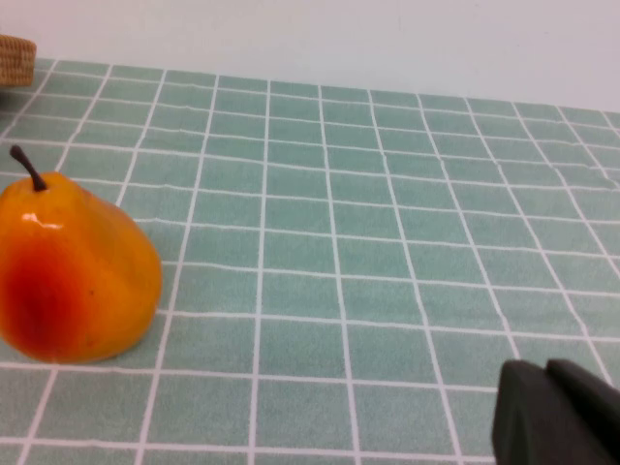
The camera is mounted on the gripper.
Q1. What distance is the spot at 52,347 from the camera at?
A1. 24.0 cm.

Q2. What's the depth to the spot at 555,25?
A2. 45.6 cm.

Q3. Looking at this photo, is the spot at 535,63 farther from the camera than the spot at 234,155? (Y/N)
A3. Y.

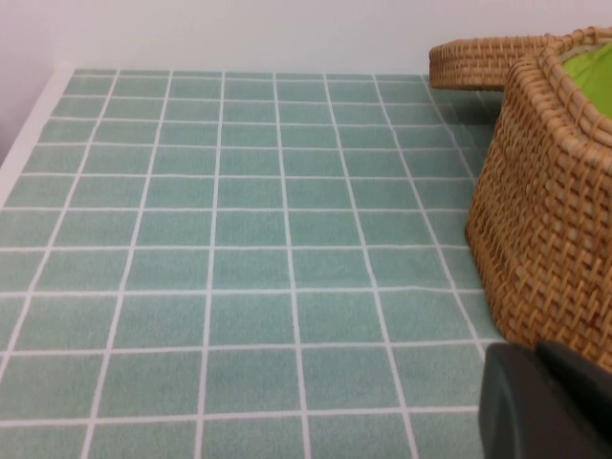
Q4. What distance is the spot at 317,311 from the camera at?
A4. 38.5 cm.

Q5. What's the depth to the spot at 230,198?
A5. 47.5 cm.

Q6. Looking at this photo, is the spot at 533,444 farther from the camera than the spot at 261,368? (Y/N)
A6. N.

